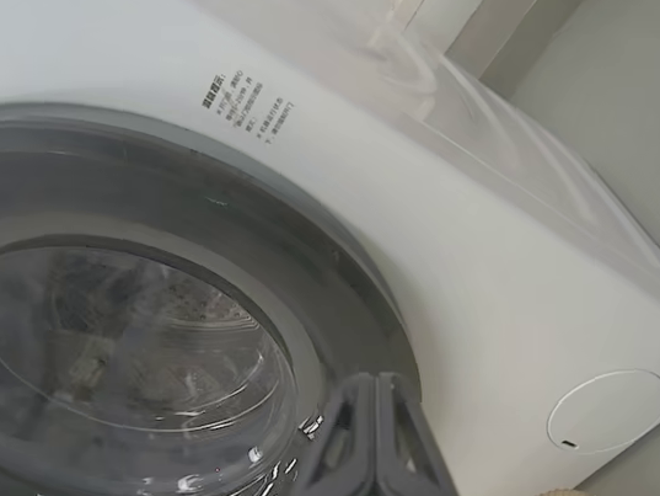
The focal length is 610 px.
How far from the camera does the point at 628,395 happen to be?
475 mm

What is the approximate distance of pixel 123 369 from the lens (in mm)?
502

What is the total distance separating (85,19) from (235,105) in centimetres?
8.7

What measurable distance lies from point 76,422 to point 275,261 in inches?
11.78

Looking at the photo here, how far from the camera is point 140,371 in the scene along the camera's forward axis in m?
0.50

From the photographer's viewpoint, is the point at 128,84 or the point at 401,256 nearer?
the point at 128,84

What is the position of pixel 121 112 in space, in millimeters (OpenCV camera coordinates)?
(-118, -76, 353)

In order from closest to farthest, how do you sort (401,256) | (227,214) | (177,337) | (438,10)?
(227,214)
(401,256)
(177,337)
(438,10)

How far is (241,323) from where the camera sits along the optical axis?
0.47m

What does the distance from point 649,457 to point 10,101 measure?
560 millimetres

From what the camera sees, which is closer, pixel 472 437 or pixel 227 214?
pixel 227 214

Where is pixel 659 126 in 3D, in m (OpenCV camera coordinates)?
(0.398, -0.147, 0.720)

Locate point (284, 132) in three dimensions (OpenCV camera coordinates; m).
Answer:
(-0.026, -0.067, 0.361)

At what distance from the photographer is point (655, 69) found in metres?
0.78

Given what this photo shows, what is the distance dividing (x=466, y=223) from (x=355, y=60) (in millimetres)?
140

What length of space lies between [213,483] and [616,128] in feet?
2.14

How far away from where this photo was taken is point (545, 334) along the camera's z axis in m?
0.44

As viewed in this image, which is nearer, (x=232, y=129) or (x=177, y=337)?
(x=232, y=129)

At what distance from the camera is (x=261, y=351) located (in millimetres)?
479

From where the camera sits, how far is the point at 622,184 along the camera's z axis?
725 mm

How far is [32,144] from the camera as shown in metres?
0.32

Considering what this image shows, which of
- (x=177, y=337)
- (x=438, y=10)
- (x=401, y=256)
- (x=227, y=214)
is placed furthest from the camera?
(x=438, y=10)

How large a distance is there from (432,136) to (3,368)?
38.3cm
